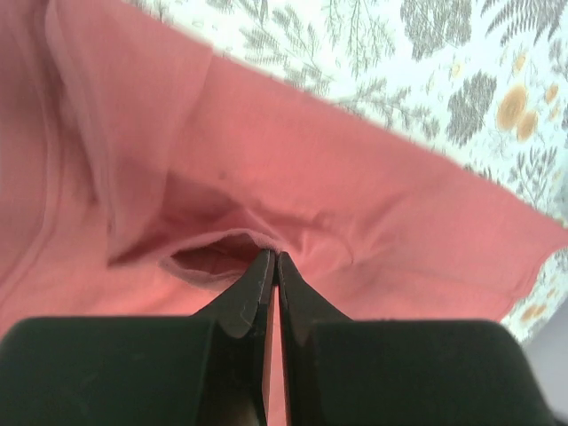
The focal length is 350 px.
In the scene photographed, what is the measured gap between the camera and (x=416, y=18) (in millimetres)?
236

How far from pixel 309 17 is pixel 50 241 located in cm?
19.6

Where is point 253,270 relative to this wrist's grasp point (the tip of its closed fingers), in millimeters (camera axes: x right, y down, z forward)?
(-7, 0, -34)

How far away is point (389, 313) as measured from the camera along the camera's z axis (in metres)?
0.395

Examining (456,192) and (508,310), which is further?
(508,310)

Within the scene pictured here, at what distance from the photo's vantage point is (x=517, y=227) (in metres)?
0.422

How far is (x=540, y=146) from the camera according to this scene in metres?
0.377

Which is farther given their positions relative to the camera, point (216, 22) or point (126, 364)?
point (216, 22)

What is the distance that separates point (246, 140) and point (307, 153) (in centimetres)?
4.6

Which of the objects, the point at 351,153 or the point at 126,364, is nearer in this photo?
the point at 126,364

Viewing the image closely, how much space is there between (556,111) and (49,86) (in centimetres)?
44.8

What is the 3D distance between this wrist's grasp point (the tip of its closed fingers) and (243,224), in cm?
8.3

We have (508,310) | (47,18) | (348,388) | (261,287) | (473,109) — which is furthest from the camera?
(508,310)

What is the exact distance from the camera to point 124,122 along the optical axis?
173mm

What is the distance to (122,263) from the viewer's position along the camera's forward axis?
0.215 m

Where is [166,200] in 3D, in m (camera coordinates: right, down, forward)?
(-0.065, -0.010, 0.205)

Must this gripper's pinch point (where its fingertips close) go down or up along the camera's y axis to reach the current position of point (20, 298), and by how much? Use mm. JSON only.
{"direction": "down", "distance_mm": 30}

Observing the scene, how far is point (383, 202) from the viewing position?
0.294 metres

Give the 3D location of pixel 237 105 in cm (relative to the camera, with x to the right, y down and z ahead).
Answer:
(-2.3, -6.5, 20.3)

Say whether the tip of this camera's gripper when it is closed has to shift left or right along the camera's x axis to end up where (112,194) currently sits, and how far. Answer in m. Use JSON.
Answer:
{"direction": "left", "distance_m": 0.087}

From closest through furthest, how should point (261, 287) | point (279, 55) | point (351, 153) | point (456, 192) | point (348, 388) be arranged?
1. point (348, 388)
2. point (261, 287)
3. point (279, 55)
4. point (351, 153)
5. point (456, 192)

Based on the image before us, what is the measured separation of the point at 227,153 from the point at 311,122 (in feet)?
0.199

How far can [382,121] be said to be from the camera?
263 millimetres

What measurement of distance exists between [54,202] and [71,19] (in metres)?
0.090

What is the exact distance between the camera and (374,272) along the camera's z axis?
13.49 inches

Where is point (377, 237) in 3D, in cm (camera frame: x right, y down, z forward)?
(8.9, 1.9, 30.9)

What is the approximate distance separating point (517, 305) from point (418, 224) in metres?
0.357
